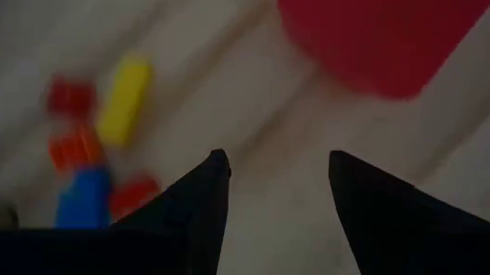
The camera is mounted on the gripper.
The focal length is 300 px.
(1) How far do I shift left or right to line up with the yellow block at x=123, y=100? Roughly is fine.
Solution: Just about 12 cm left.
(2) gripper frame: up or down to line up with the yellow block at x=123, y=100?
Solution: You'd move down.
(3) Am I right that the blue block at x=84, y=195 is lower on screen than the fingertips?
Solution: Yes.
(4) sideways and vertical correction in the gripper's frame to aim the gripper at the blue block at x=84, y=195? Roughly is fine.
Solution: It's 15 cm left and 9 cm down in the gripper's frame.
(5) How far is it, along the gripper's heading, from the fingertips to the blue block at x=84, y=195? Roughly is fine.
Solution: The blue block at x=84, y=195: 11 cm.
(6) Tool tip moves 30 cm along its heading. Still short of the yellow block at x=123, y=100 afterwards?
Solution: No
